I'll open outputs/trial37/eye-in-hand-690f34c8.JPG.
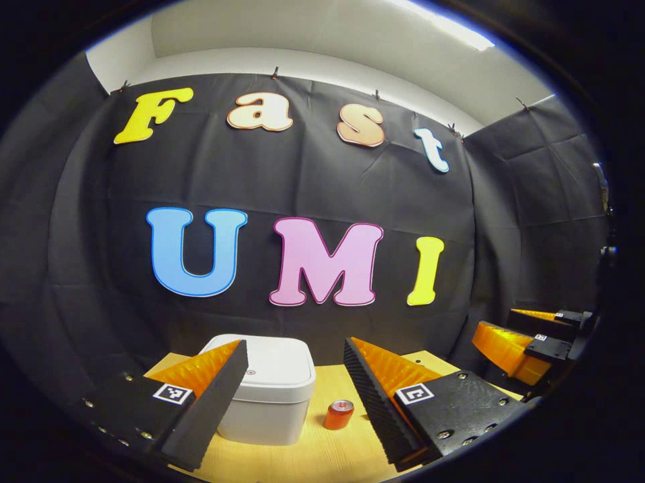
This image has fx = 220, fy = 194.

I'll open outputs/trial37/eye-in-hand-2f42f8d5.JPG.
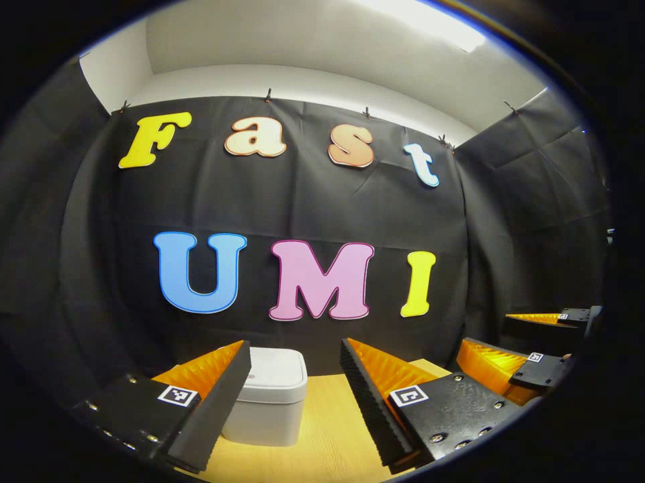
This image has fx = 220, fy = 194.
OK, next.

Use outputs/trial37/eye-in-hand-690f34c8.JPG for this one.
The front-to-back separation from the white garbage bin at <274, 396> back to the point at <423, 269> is 20.9in.
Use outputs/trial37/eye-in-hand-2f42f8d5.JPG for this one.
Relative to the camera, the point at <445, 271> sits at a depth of 32.8in.
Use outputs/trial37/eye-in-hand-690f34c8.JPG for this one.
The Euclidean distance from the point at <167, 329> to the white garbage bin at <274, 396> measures 22.9in.
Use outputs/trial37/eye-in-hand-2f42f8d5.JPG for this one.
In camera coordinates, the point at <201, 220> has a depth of 25.6in.
